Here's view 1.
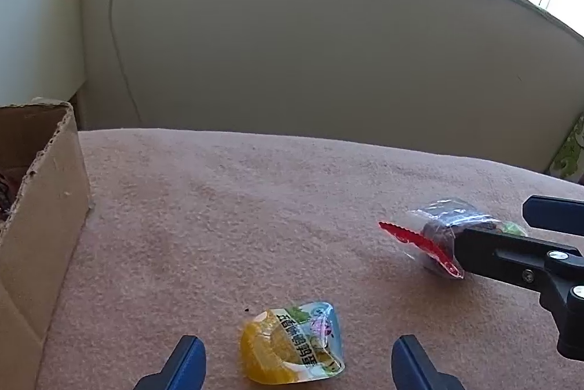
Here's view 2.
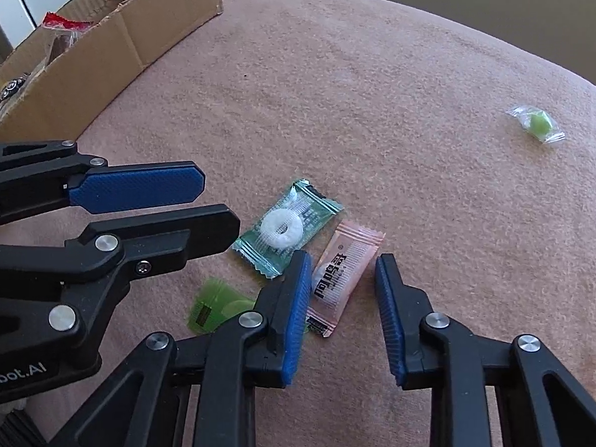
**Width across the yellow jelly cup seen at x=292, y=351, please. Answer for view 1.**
My estimate is 42 mm.

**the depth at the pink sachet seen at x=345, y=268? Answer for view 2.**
It's 122 mm away.

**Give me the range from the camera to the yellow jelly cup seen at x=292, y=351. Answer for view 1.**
Depth: 131 mm.

